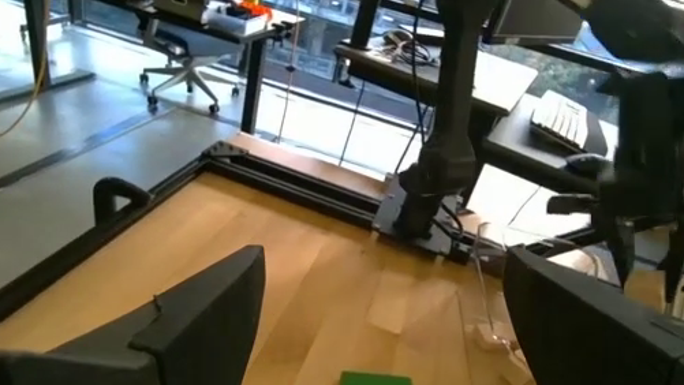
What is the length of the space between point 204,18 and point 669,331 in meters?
2.12

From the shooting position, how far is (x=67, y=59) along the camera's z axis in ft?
10.99

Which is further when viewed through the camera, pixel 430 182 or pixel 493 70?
pixel 493 70

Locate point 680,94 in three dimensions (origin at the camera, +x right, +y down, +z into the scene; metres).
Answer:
(0.314, -0.091, 0.403)

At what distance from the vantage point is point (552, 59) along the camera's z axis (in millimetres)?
3061

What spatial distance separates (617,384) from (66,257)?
57.8 cm

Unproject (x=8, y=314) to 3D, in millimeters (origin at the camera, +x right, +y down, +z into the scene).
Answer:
(-339, 124, 446)

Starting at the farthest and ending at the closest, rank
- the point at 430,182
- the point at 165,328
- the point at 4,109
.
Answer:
the point at 4,109 > the point at 430,182 > the point at 165,328

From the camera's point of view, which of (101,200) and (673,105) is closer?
(673,105)

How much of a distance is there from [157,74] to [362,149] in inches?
65.56

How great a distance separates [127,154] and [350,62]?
1.74 m

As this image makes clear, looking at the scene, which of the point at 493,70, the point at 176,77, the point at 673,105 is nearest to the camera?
the point at 673,105

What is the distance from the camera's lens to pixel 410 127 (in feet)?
10.93

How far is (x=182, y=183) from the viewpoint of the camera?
70.6 cm

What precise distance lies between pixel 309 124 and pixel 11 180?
5.651ft

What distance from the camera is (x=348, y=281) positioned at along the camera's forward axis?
609mm

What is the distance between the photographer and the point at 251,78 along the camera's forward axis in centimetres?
235.7

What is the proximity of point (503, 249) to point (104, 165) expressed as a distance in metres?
2.16

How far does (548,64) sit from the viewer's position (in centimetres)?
308.1

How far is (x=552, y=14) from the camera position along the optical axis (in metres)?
1.03

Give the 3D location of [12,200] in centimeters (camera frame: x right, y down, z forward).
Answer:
(-142.4, 3.2, 189.7)

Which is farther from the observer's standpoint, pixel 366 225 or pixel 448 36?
pixel 366 225

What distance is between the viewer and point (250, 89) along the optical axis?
2390 mm
